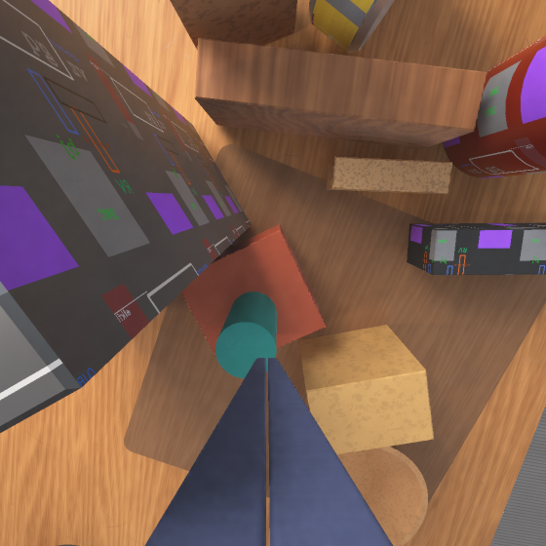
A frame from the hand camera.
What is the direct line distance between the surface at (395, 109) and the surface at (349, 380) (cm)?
14.7
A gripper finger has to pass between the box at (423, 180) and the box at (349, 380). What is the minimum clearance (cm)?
9.8
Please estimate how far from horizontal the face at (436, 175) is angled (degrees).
0
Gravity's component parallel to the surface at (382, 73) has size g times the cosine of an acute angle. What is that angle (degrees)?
90
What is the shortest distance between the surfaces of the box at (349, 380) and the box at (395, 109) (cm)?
12.8
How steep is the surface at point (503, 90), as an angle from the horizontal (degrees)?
90
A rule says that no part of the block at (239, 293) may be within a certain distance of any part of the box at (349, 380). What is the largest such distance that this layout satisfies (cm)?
2.1
